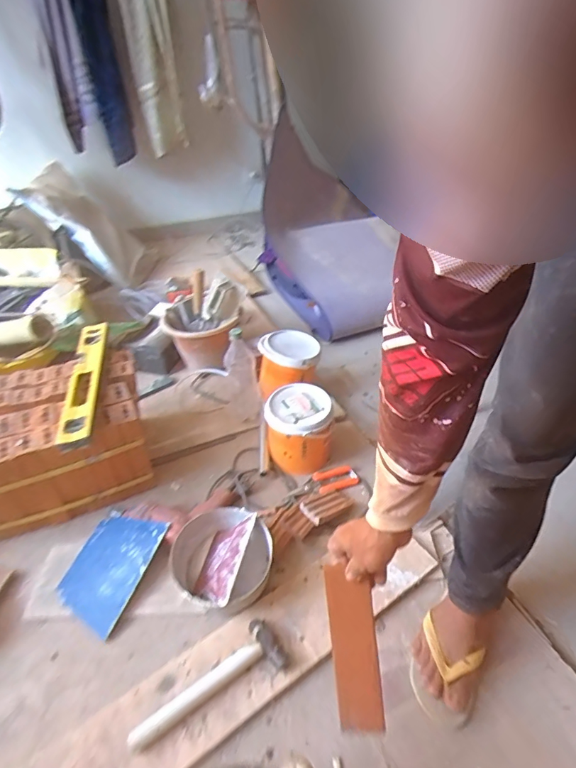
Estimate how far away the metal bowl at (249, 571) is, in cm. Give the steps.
Edges: (227, 507), (228, 614)
Physical size across the view ≈ 20.6 cm
Apparent size = √((228 − 227)² + (614 − 507)²) = 107 px
Focal length ≈ 440 px
Distance from the camera = focal length × physical size / apparent size = 440 × 20.6 / 107 = 84.7 cm
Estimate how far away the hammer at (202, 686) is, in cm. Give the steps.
Edges: (127, 738), (283, 647)
Physical size across the view ≈ 28.7 cm
Apparent size = √((283 − 127)² + (738 − 647)²) = 181 px
Distance from the camera = focal length × physical size / apparent size = 440 × 28.7 / 181 = 69.8 cm
